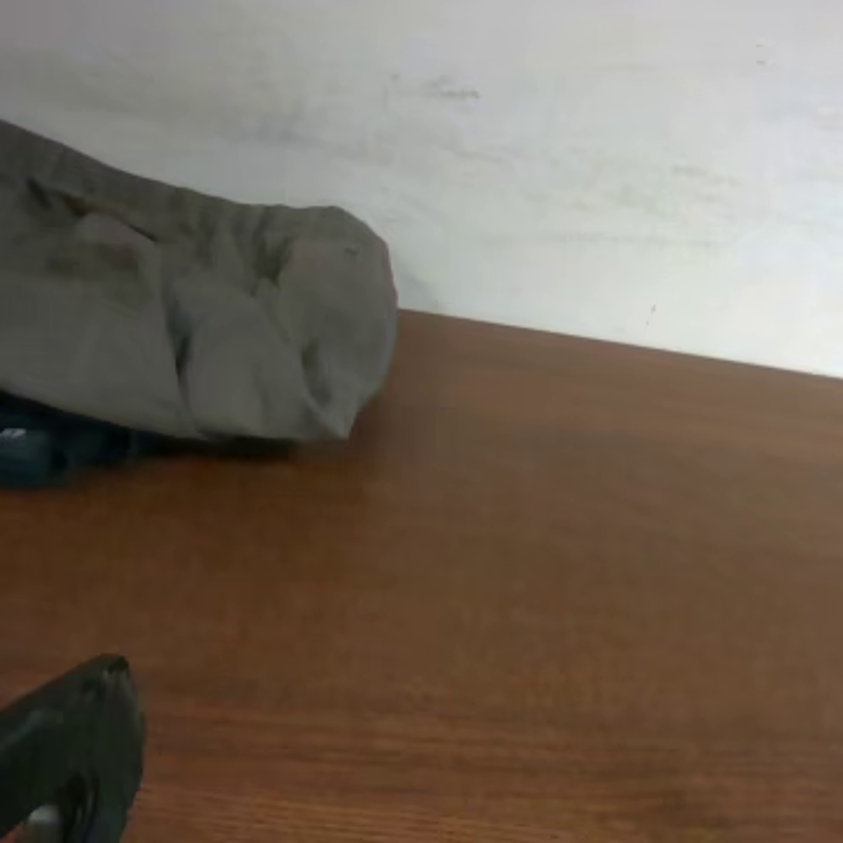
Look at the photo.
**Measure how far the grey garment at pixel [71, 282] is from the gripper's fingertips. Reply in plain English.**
Distance from the fingertips to the grey garment at pixel [71, 282]: 14.2 inches.

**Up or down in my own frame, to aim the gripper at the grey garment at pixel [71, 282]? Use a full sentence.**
You'd move down.

